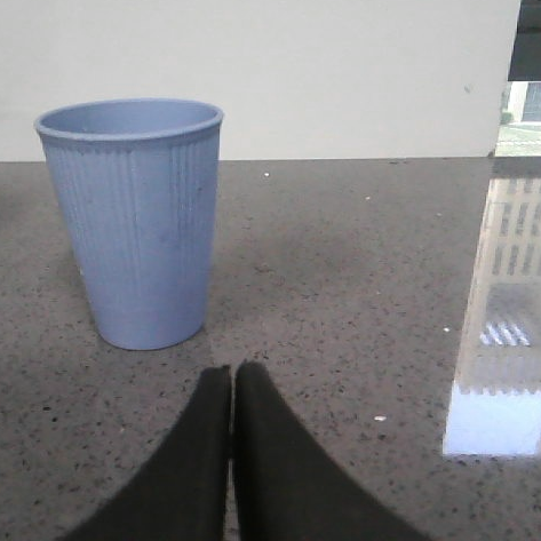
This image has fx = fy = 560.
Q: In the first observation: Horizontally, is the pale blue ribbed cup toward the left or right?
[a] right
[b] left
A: [b]
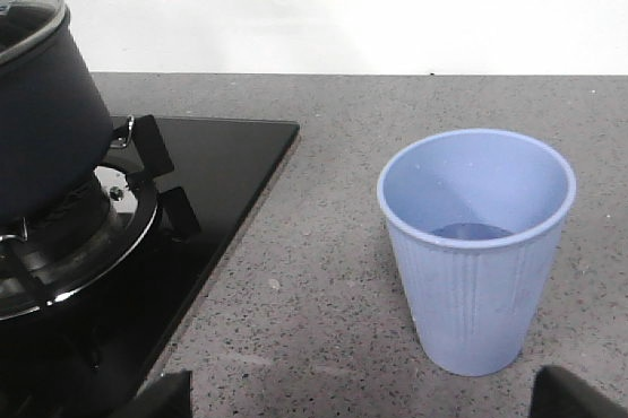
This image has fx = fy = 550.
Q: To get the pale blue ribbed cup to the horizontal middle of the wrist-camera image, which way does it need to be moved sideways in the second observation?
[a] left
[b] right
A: [a]
